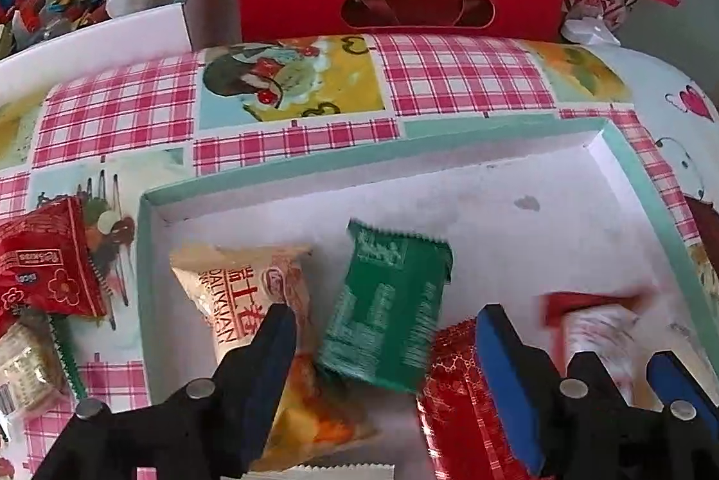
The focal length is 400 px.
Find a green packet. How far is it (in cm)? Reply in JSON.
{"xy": [379, 334], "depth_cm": 14.9}
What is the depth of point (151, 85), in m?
0.22
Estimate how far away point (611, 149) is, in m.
0.24
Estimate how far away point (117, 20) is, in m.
0.22
